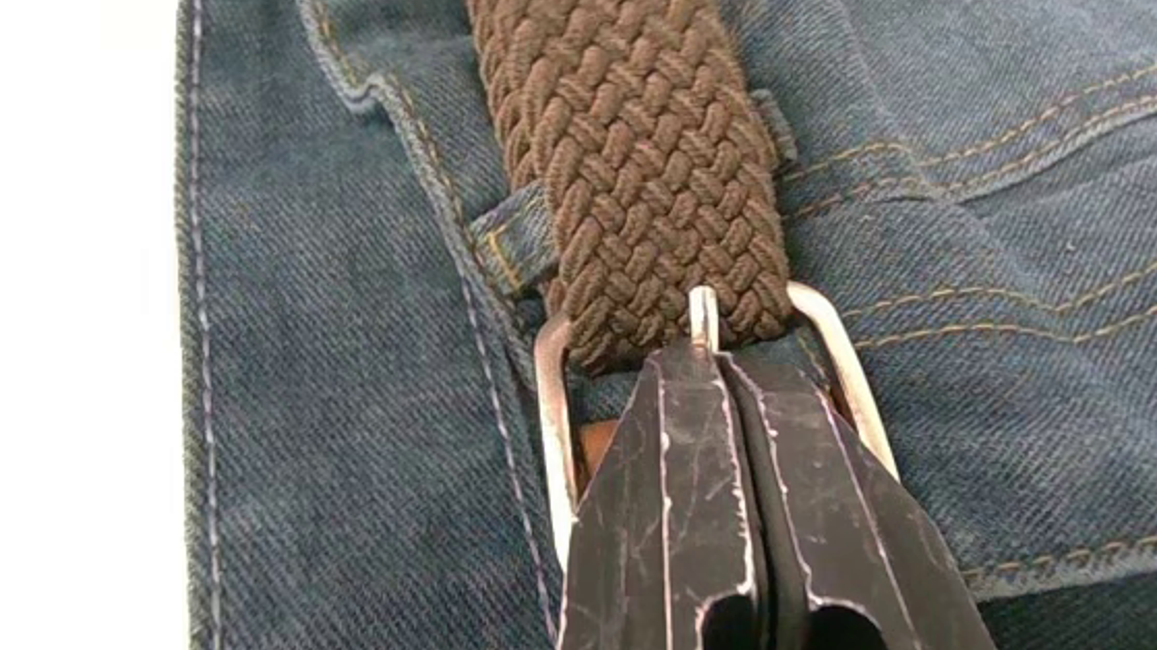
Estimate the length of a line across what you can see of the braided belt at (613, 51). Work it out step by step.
True size: about 3.4 cm
Edge pixels: (485, 90), (721, 19)
Size in the image = sqrt((721 - 485)^2 + (90 - 19)^2) = 246 px
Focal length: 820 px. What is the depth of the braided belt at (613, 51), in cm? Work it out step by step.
Distance from the camera = focal length * true size / size in the image = 820 * 3.4 / 246 = 11.3 cm
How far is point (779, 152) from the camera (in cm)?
12.3
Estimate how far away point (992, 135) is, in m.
0.14
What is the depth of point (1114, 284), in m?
0.12
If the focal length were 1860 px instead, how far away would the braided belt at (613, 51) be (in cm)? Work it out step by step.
Distance from the camera = focal length * true size / size in the image = 1860 * 3.4 / 246 = 25.7 cm
